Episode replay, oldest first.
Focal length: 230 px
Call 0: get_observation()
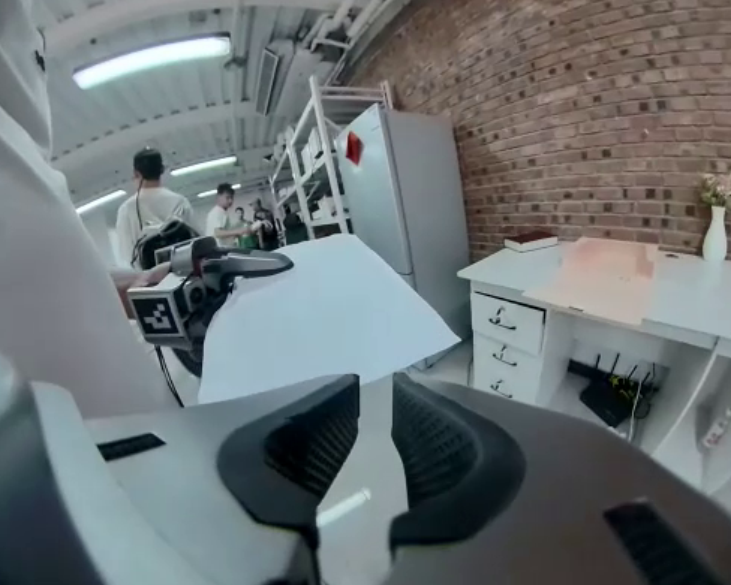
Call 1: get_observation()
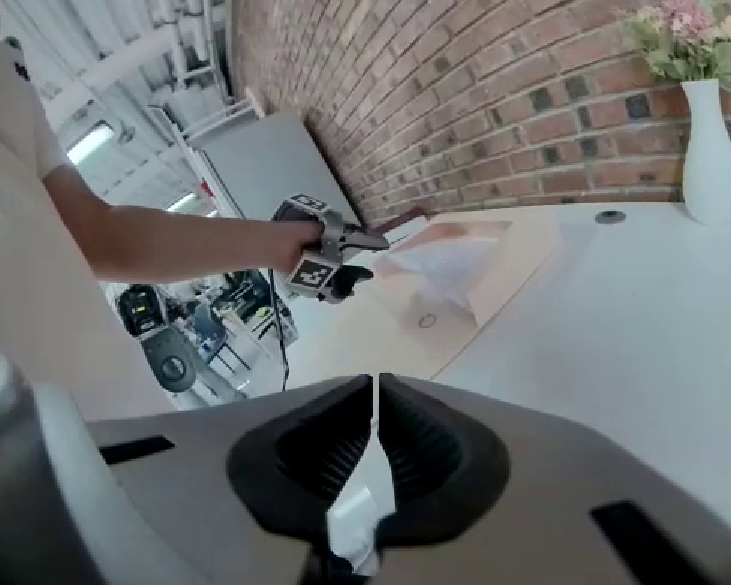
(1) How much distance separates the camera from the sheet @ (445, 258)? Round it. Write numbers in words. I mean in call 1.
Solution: Fifty centimetres.
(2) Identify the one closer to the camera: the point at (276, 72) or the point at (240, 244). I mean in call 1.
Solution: The point at (240, 244).
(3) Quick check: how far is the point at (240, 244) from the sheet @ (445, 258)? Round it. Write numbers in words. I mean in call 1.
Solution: Forty-two centimetres.
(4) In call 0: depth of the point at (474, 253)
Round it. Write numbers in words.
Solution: One hundred fifty-four centimetres.
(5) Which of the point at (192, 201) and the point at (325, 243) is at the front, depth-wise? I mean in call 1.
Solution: The point at (325, 243).
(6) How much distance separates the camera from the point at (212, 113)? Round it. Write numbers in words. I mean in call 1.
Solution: One hundred ninety-one centimetres.
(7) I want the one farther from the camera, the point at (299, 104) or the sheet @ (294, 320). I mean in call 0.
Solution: The point at (299, 104).
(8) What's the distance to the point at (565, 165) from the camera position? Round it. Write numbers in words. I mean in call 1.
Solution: Thirty-six centimetres.
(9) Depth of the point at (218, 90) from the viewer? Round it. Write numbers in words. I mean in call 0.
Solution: One hundred ninety-six centimetres.
